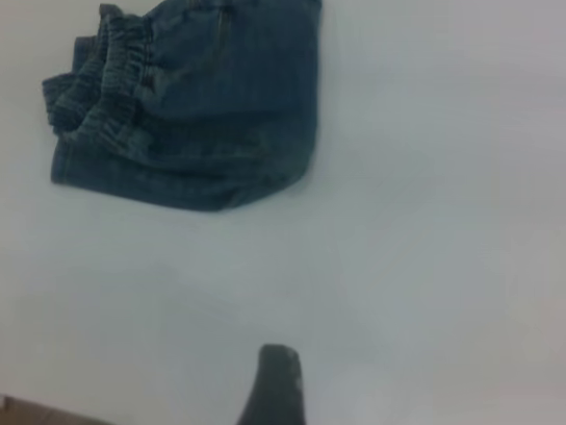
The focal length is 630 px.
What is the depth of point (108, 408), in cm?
56.9
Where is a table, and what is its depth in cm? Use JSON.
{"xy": [77, 328], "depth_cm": 60.1}
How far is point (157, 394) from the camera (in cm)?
56.4
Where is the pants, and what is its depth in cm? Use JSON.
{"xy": [202, 100], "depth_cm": 61.0}
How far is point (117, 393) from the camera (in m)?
0.572
